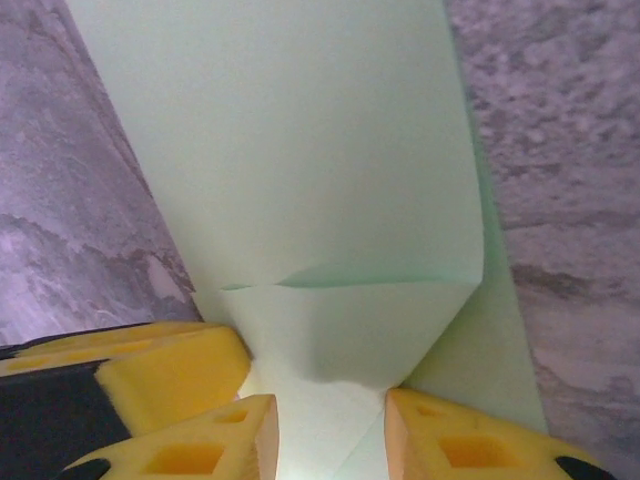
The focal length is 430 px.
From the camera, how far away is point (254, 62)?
8.3cm

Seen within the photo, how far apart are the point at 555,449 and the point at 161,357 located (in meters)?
0.086

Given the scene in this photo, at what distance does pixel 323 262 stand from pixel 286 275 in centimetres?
1.4

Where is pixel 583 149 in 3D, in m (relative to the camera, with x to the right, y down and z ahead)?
(0.032, -0.011, 0.052)

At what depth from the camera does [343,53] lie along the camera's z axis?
2.73 inches

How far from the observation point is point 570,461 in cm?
6.0

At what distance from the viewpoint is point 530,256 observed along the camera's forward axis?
0.062 meters

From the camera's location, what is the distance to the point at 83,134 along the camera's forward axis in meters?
0.148

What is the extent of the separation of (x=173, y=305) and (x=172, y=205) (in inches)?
1.74

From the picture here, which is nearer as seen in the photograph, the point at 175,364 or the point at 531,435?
the point at 531,435

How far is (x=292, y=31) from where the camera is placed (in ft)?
0.244

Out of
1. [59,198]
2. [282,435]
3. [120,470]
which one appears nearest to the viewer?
[120,470]

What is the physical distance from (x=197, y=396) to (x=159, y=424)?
0.47 inches

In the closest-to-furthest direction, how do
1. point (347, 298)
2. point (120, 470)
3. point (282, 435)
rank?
point (120, 470)
point (347, 298)
point (282, 435)

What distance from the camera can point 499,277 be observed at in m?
0.066

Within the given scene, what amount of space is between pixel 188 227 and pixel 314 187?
5.4cm

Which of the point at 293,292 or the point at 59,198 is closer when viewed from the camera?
the point at 293,292

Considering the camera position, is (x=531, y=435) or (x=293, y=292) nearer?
(x=531, y=435)

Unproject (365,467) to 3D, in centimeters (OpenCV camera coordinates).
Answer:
(1.2, 5.9, 11.1)

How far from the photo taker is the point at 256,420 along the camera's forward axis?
0.076 m

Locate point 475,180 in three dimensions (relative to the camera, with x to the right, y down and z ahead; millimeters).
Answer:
(23, -9, 63)

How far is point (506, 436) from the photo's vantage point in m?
0.068
